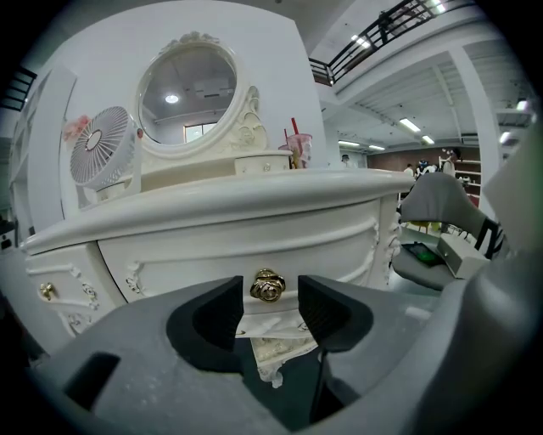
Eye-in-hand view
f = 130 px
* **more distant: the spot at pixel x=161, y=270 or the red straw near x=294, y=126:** the red straw near x=294, y=126
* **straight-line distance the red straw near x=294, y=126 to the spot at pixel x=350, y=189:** 41 centimeters
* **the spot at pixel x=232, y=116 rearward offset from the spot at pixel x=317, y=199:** 31 centimeters
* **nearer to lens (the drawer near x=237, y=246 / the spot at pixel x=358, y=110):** the drawer near x=237, y=246
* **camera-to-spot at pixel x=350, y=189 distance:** 10 centimeters
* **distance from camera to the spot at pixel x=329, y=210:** 11 centimeters
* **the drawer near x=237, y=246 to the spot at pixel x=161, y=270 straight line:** 9 centimeters
